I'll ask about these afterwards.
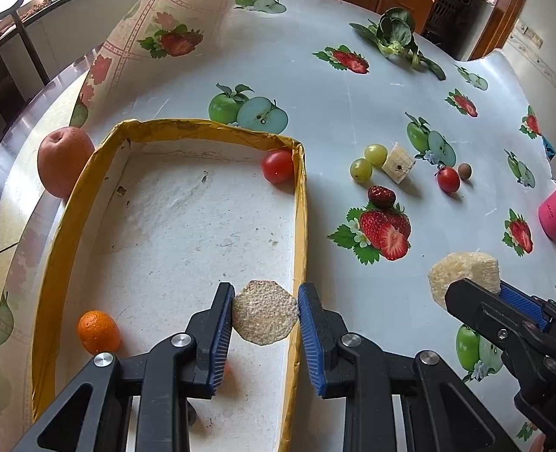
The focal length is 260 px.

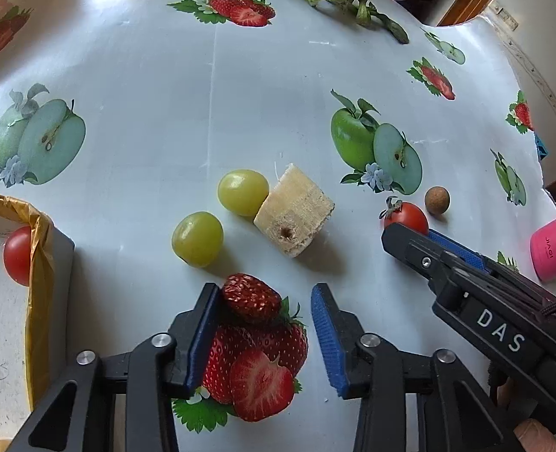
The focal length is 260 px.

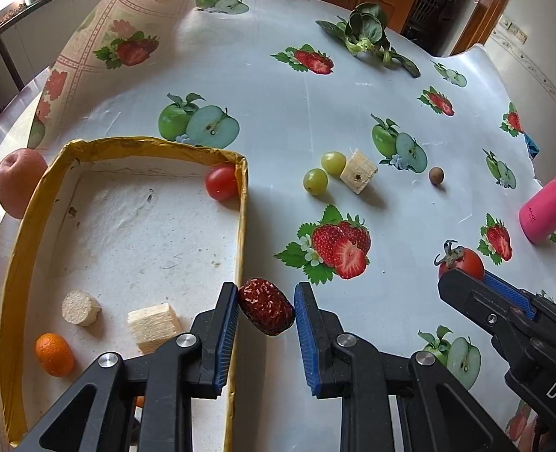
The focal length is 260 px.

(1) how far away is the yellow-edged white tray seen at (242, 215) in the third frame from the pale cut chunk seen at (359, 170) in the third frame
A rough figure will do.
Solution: Around 127 mm
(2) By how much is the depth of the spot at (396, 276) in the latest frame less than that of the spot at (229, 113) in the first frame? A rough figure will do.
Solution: 44 mm
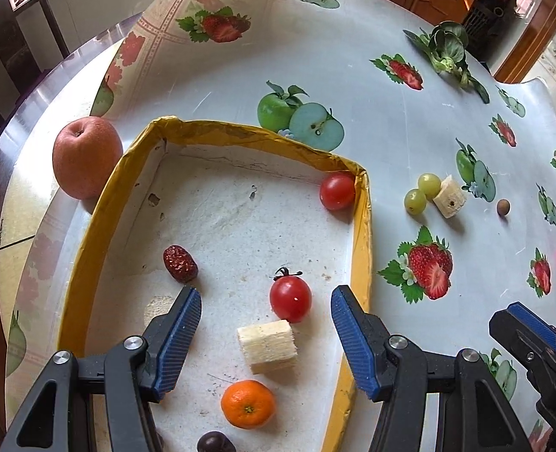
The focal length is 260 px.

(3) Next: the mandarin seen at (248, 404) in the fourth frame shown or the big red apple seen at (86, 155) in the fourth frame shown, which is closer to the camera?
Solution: The mandarin
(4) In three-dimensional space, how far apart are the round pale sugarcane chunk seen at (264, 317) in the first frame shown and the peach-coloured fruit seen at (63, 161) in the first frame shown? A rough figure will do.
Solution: Around 229 mm
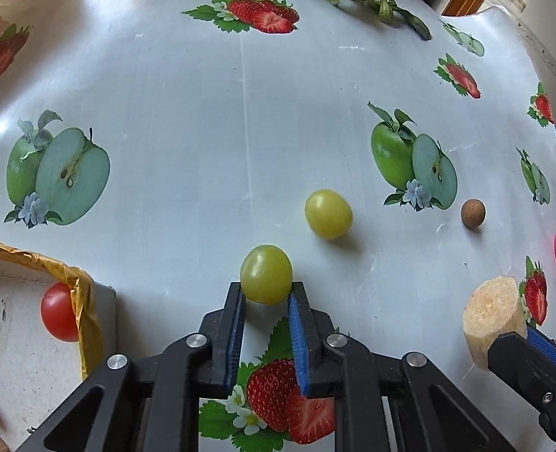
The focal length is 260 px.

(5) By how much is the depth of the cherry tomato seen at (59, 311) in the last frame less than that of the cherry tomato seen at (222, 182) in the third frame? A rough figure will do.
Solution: 137 mm
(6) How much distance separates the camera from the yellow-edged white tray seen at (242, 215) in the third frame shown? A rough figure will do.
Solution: Around 191 mm
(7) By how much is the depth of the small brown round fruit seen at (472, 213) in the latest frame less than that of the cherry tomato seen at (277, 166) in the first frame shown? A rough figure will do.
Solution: 71 mm
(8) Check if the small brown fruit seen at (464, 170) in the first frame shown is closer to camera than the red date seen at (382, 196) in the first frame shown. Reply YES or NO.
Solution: NO
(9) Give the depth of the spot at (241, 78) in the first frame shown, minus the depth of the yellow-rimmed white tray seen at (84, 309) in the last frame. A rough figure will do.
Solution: 214 mm
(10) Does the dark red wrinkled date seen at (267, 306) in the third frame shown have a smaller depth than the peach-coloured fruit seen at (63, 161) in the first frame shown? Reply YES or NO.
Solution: YES
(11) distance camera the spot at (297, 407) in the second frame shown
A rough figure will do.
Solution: Around 114 mm
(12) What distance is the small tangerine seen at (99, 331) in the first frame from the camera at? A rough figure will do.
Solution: Around 143 mm
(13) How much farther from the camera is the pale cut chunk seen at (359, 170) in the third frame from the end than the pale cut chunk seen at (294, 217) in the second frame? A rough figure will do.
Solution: 129 mm
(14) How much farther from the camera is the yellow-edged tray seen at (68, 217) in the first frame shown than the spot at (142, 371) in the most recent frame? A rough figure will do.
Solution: 97 mm
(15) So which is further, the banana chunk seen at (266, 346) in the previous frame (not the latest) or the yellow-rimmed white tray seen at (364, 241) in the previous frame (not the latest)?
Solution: The yellow-rimmed white tray
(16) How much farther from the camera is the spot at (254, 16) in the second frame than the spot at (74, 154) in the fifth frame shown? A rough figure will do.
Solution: 56 mm
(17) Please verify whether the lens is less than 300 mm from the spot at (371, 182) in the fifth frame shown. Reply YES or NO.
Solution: YES
